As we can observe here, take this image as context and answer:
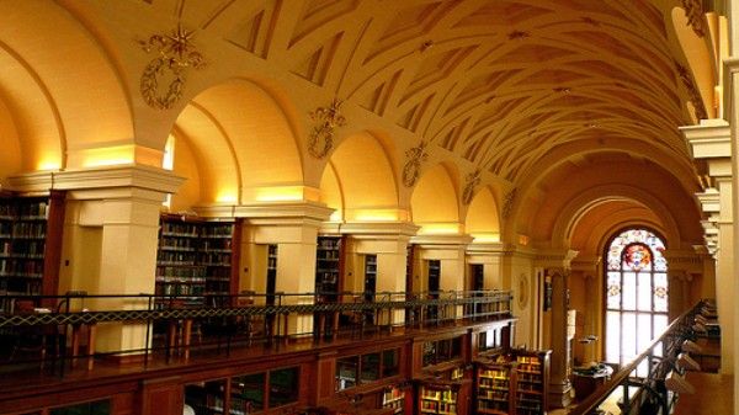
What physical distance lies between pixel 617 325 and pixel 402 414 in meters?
21.2

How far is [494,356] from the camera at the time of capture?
67.2 ft

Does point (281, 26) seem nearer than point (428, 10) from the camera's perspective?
Yes

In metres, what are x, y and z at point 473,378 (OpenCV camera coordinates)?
(3.09, 5.08, 18.62)

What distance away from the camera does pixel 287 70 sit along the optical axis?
11898 mm

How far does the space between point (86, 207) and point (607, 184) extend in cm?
2260

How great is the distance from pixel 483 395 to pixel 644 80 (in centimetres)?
1001

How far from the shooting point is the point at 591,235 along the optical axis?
32969 millimetres

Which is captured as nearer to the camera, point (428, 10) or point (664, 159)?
point (428, 10)

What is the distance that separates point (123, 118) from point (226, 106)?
10.0 ft

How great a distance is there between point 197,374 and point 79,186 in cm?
352

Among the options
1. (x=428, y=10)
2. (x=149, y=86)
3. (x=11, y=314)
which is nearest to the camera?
(x=11, y=314)

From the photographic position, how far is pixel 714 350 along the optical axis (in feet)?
30.4

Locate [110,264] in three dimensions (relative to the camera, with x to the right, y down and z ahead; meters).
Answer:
(-3.92, 0.86, 9.49)

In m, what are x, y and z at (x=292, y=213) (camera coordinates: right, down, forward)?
(-1.57, 0.13, 12.78)

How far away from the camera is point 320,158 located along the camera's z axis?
13.3m

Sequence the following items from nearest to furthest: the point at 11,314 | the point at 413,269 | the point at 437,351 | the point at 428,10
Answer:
the point at 11,314
the point at 428,10
the point at 437,351
the point at 413,269

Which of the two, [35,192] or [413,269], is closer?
[35,192]

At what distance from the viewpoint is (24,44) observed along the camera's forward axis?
9.47m

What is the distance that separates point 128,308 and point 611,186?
22626 mm

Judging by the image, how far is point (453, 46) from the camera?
47.2 ft

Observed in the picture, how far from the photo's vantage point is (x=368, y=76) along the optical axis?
45.1ft

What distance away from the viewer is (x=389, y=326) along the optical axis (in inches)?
594
